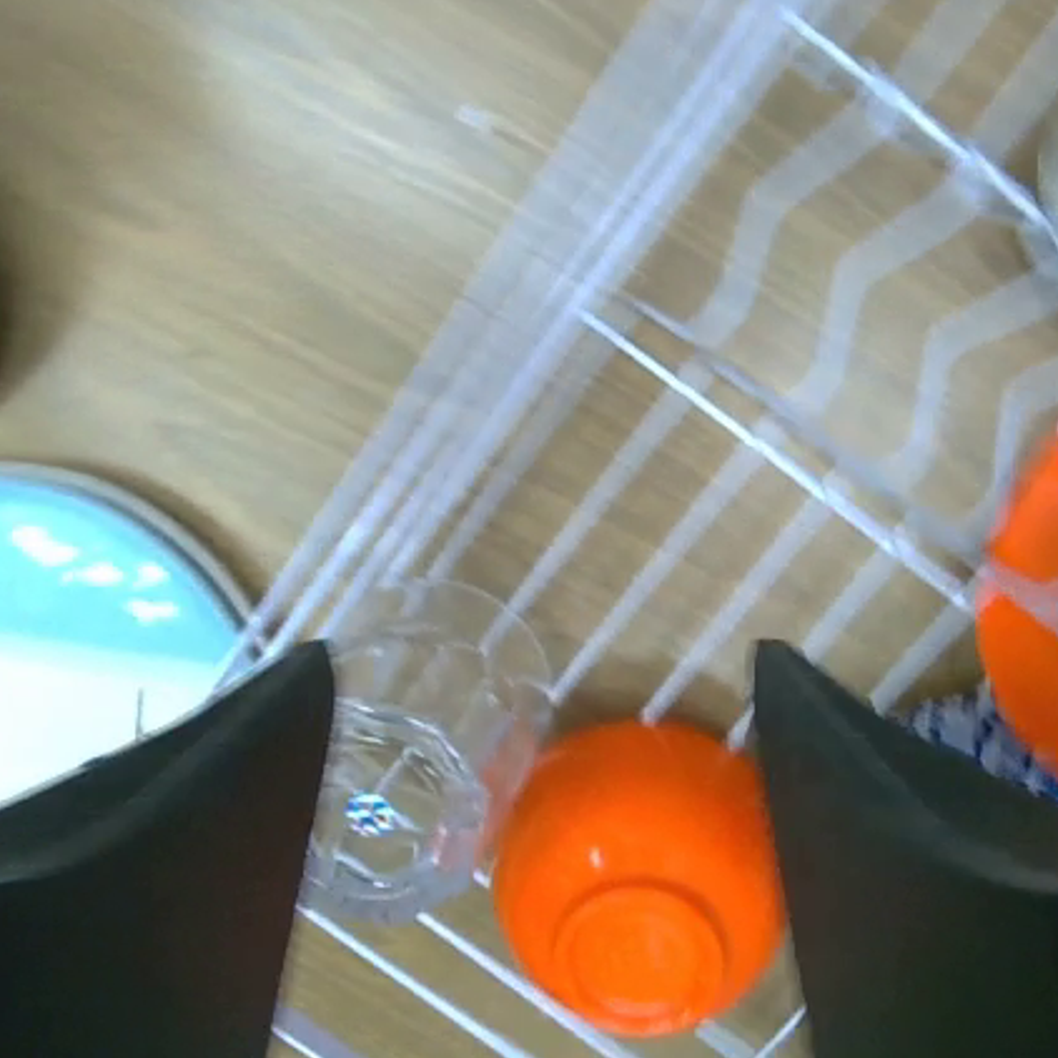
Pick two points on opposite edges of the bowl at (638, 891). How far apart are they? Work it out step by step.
Real size ≈ 10.2 cm
Opposite edges: (604, 722), (664, 1035)
Apparent size = √((664 − 604)² + (1035 − 722)²) = 319 px
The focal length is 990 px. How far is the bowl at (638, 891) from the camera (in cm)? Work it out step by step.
Depth = focal length × real size ÷ apparent size = 990 × 10.2 ÷ 319 = 31.7 cm
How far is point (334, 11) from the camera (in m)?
0.33
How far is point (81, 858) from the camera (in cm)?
7.4
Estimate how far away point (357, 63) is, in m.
0.34
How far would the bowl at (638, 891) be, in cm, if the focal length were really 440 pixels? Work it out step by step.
Depth = focal length × real size ÷ apparent size = 440 × 10.2 ÷ 319 = 14.1 cm
